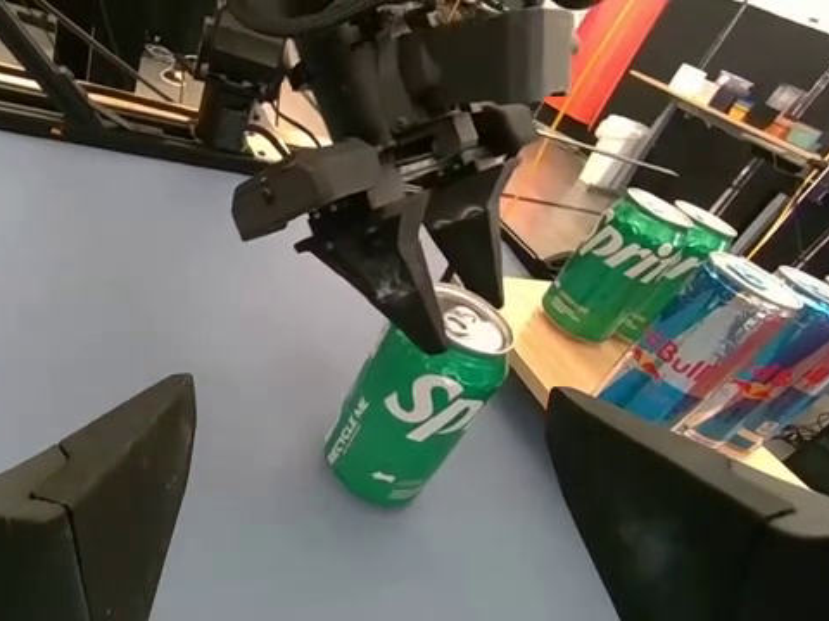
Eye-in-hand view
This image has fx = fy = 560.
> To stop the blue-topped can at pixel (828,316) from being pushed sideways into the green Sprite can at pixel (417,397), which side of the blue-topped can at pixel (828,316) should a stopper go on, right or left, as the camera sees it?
left
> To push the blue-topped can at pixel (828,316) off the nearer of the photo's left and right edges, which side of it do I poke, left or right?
left
